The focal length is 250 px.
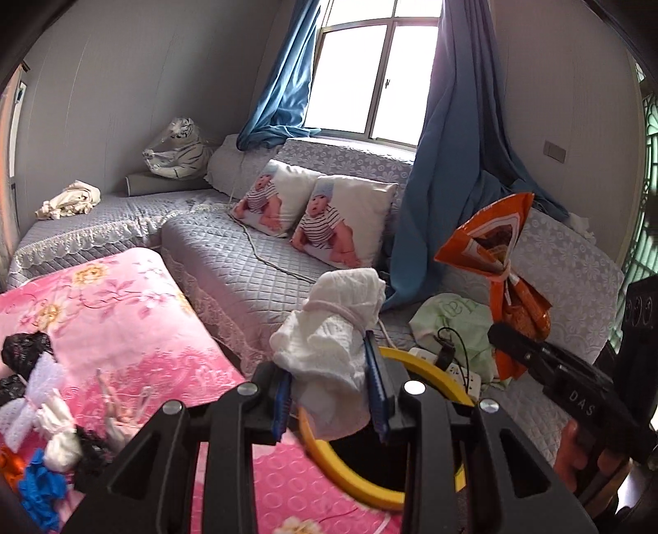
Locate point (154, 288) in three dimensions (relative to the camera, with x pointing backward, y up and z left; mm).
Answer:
(-371, -16, 311)

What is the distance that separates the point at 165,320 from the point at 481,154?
1.180 m

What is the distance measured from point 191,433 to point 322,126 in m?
2.055

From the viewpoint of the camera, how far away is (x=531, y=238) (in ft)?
2.302

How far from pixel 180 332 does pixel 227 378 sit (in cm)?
10.1

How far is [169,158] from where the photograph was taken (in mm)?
1491

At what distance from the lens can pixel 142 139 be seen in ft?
4.525

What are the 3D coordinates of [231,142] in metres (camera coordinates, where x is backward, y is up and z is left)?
(-1.710, 1.101, 0.786)

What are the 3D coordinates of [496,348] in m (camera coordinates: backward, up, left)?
(-0.149, -0.050, -0.121)

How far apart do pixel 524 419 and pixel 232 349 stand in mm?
819

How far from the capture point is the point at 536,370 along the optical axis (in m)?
0.117

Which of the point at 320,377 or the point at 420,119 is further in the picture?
the point at 420,119

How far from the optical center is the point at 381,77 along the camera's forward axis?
1289mm

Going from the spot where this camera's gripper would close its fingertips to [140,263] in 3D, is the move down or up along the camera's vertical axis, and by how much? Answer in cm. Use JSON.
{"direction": "up", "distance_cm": 6.8}

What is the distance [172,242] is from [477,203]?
124.6cm

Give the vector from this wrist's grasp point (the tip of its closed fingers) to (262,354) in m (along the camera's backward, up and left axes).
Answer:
(-0.470, -0.154, 0.167)

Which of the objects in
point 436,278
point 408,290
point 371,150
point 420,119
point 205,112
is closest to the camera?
point 408,290

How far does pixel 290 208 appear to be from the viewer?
1.118 meters

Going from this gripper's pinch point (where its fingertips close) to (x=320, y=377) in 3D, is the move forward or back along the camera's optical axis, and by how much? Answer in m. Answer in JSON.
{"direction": "back", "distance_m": 0.044}

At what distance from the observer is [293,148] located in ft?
4.459

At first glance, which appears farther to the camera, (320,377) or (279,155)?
(279,155)

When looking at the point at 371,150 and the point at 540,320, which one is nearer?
the point at 540,320

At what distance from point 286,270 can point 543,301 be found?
29.37 inches

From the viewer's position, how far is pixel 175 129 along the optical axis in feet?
4.434

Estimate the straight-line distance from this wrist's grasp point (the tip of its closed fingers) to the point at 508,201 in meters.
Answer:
0.164

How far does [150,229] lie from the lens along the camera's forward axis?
1029 mm

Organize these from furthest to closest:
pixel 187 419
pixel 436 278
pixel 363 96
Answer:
1. pixel 363 96
2. pixel 436 278
3. pixel 187 419
